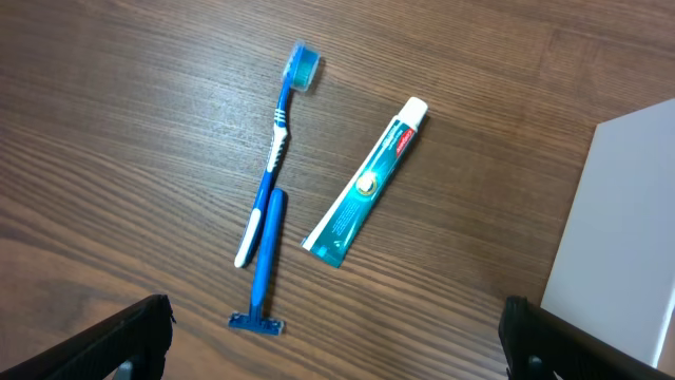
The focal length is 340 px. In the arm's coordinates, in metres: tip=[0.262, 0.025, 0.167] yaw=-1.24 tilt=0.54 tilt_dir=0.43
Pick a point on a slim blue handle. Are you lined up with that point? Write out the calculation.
Slim blue handle: at (277, 198)
Spot straight below the gripper: (349, 251)
Gap right in the image ≈ -0.056 m
Gap up in the image ≈ 0.041 m
Image right, in the arm's axes = (cos(yaw), sin(yaw)) = (cos(-1.24), sin(-1.24)) = (0.325, -0.946)
Image up, in the arm's axes = (-sin(yaw), cos(yaw)) = (0.946, 0.325)
Move = gap right * image right + gap up * image up = -0.056 * (0.325, -0.946) + 0.041 * (0.946, 0.325) = (0.021, 0.066) m
Goal = tip + move = (0.262, 0.025) + (0.021, 0.066) = (0.283, 0.091) m
Length of the move = sqrt(0.021^2 + 0.066^2) = 0.069 m
Lined up (within 0.02 m)? 0.069 >= 0.02, so no
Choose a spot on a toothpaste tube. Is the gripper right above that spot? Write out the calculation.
Toothpaste tube: at (331, 236)
Spot straight below the gripper: (349, 251)
Gap right in the image ≈ -0.014 m
Gap up in the image ≈ 0.012 m
Image right, in the arm's axes = (cos(yaw), sin(yaw)) = (cos(-1.24), sin(-1.24)) = (0.325, -0.946)
Image up, in the arm's axes = (-sin(yaw), cos(yaw)) = (0.946, 0.325)
Move = gap right * image right + gap up * image up = -0.014 * (0.325, -0.946) + 0.012 * (0.946, 0.325) = (0.007, 0.017) m
Goal = tip + move = (0.262, 0.025) + (0.007, 0.017) = (0.269, 0.042) m
Length of the move = sqrt(0.007^2 + 0.017^2) = 0.018 m
Lined up (within 0.02 m)? 0.018 < 0.02, so yes
